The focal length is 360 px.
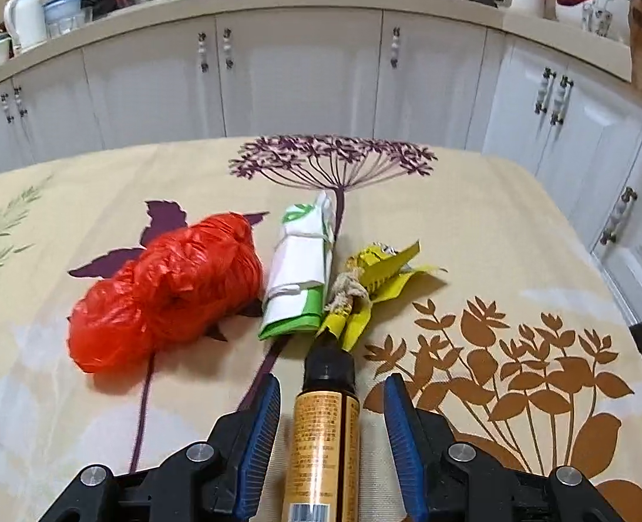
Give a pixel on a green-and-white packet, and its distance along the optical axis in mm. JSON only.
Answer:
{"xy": [302, 274], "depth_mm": 153}

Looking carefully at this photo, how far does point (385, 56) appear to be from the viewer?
0.88m

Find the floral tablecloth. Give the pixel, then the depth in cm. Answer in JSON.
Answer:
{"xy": [479, 221], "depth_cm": 22.8}

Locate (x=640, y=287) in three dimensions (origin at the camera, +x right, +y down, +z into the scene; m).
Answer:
(0.523, 0.028, 0.421)

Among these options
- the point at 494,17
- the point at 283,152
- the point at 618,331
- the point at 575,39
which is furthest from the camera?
the point at 494,17

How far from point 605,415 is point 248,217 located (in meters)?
0.24

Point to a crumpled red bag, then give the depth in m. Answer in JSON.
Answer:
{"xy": [167, 291], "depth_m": 0.132}

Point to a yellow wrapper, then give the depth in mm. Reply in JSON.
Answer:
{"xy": [379, 274], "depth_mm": 167}

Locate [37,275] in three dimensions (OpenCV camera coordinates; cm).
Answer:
(-19.7, 0.5, 19.5)

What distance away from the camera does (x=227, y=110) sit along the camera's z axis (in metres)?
0.99

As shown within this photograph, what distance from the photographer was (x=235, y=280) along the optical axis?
151mm

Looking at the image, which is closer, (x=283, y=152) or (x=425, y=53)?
(x=283, y=152)

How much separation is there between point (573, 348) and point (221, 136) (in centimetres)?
108.4

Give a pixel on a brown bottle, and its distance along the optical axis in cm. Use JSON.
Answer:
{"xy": [323, 444], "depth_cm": 10.4}

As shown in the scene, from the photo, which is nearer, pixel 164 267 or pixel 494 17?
pixel 164 267

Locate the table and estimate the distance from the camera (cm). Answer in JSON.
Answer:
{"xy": [536, 208], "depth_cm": 24.4}

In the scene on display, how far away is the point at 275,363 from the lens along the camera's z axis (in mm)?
151

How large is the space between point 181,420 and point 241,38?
0.99m

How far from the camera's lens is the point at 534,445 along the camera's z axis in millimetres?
116

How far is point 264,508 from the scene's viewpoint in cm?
10.5

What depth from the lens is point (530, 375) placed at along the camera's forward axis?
140 millimetres

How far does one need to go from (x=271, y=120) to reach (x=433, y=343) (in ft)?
3.25

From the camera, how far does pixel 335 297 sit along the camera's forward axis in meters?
0.15
